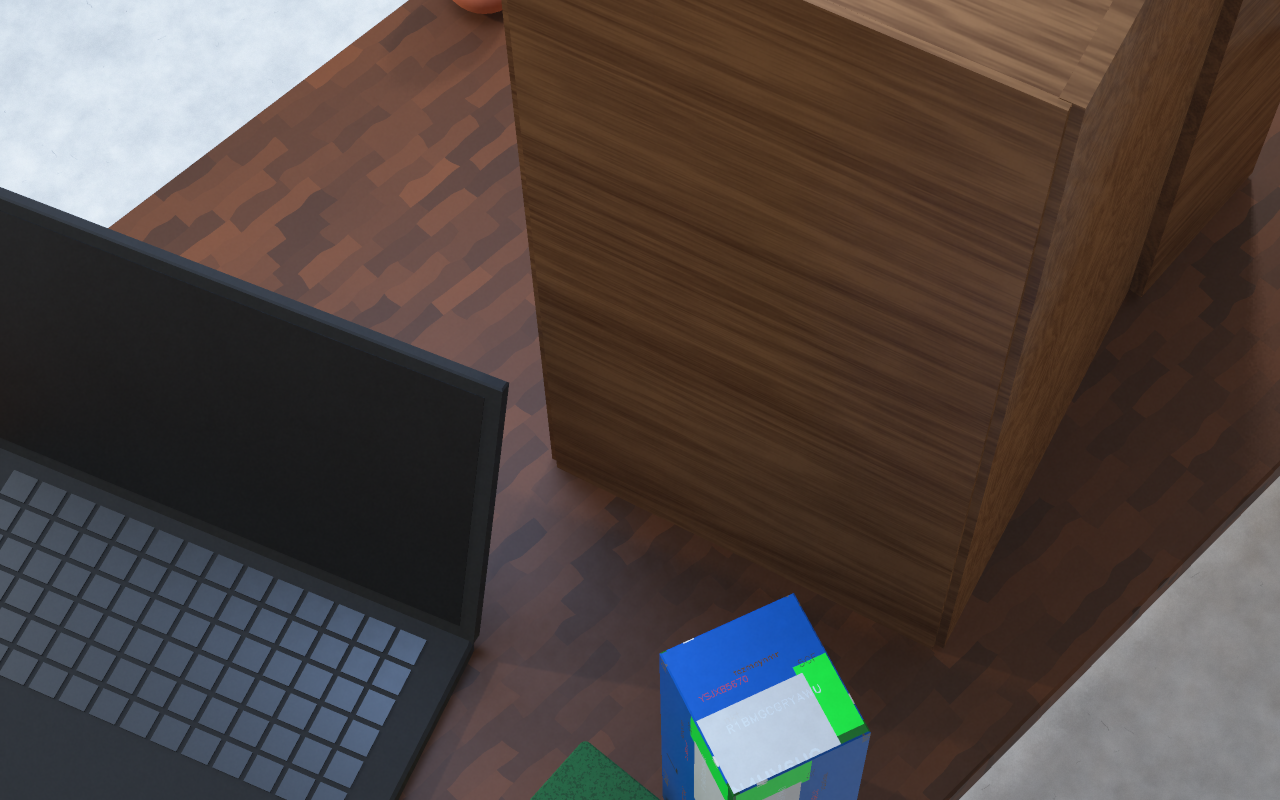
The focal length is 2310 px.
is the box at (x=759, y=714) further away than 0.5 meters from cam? yep
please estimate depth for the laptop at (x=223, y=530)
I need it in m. Approximately 1.29 meters.
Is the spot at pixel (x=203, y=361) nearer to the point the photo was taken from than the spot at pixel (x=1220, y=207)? yep
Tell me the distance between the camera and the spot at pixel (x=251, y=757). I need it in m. Looks like 1.23 meters.
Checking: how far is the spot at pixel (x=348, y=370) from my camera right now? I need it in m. Close to 1.17 meters.
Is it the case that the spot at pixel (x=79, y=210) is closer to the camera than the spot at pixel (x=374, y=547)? nope
